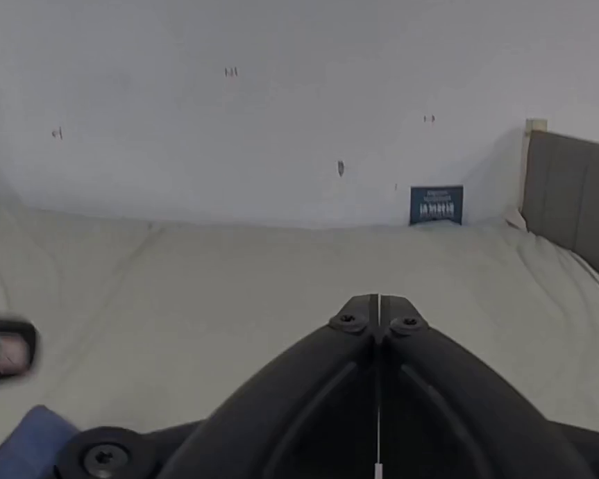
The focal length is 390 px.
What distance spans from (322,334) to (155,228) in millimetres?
1144

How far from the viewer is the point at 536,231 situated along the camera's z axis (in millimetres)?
1003

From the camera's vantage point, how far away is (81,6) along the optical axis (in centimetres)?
103.8

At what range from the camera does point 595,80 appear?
102.6cm

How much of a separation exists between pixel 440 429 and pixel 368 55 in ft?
3.786

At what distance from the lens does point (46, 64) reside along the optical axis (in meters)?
1.113

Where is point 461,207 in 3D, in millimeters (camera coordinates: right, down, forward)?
(526, -91, 1214)

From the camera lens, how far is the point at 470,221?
1.229 metres

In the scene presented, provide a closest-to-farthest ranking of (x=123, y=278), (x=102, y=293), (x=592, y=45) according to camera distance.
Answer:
(x=102, y=293) < (x=123, y=278) < (x=592, y=45)

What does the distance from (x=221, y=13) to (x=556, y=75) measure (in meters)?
1.120

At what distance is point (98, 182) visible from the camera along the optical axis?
1242 millimetres

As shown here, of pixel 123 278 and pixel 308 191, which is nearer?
pixel 123 278

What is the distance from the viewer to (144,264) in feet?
3.017

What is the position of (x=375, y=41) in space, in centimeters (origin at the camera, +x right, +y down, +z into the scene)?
(21.3, -57.8, 103.9)

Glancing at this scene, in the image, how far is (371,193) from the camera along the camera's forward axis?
1209mm

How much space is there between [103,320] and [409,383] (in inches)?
28.82

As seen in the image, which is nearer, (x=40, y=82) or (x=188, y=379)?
(x=188, y=379)

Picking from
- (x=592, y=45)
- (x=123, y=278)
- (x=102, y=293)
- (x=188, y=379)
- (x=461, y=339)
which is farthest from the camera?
(x=592, y=45)

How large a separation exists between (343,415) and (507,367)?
1.861 feet

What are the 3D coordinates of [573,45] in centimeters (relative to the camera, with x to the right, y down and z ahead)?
(92.3, -61.8, 98.8)

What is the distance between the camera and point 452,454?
0.216 ft

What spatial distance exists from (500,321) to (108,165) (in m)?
1.200

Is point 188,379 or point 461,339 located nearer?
point 188,379
